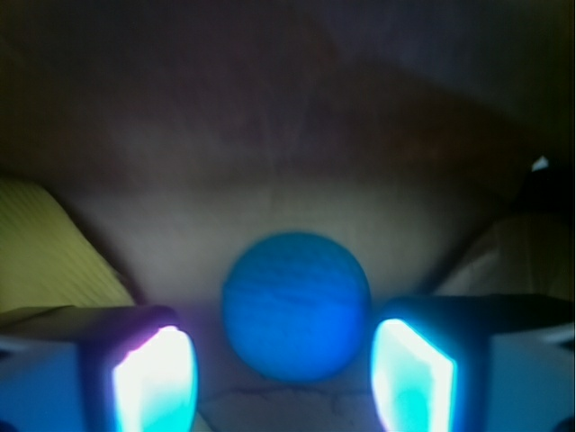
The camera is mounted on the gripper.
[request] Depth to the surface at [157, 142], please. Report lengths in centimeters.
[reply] Its depth is about 8.3 cm.
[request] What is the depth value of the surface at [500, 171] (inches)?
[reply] Maybe 3.6 in.
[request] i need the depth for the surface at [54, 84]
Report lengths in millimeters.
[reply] About 66 mm.
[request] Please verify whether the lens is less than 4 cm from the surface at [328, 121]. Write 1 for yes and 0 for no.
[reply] 0
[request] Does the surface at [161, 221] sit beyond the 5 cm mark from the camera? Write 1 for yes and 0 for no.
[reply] 1
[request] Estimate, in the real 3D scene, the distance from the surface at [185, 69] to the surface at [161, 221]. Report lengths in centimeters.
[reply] 4.7 cm or so.
